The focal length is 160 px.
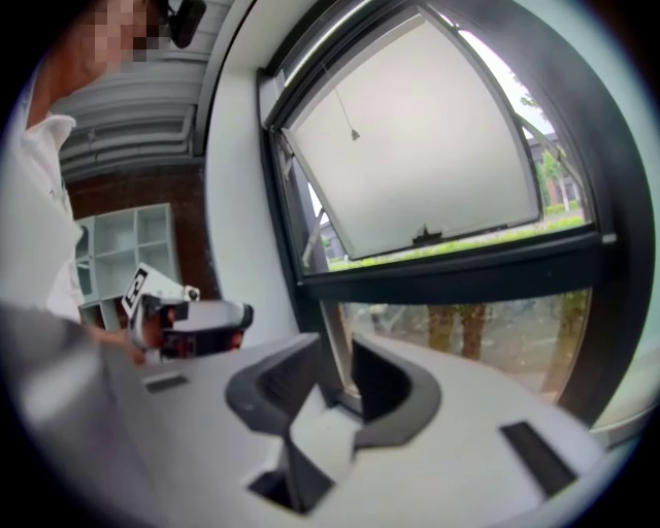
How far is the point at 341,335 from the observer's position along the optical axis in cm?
74.5

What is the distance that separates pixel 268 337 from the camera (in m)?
0.54

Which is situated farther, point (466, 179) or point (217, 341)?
point (466, 179)

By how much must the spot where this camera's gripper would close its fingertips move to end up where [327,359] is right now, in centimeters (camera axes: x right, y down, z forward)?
(-2.2, 42.7, 56.4)

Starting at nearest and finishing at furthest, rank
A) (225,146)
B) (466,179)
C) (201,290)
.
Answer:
(466,179)
(225,146)
(201,290)

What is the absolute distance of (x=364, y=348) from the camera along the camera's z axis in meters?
0.09

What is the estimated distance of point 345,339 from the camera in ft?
2.50

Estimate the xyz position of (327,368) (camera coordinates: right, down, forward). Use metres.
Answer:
(-0.030, 0.530, 0.663)

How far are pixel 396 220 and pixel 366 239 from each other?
184 mm

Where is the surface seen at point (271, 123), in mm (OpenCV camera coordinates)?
(-293, -648, 567)

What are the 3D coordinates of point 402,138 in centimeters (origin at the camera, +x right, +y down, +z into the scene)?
(23.7, -41.4, 42.6)

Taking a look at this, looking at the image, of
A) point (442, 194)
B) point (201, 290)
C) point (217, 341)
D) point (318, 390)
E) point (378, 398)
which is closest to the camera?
point (378, 398)

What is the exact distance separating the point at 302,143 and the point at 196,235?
4.566ft

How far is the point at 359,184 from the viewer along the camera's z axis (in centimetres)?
61.8

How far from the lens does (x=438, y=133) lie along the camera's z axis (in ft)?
1.15

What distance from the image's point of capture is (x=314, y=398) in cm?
60.8

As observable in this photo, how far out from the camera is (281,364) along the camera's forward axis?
0.202 ft

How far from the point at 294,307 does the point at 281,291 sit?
3.53 inches

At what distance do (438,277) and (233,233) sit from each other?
0.64 metres

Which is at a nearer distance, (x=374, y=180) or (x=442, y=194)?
(x=442, y=194)

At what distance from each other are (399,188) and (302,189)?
1.487ft

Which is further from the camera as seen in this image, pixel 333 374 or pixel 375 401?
pixel 333 374

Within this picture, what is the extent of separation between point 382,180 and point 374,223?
7.33 inches

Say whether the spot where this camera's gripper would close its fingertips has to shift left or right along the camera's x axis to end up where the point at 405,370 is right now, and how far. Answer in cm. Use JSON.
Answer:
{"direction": "right", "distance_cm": 4.1}

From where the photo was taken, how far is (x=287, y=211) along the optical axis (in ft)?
1.98

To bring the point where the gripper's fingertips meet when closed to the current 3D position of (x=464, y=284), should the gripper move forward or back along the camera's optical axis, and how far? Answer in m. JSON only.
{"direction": "forward", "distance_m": 0.123}

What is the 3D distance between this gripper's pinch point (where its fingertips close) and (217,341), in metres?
0.12
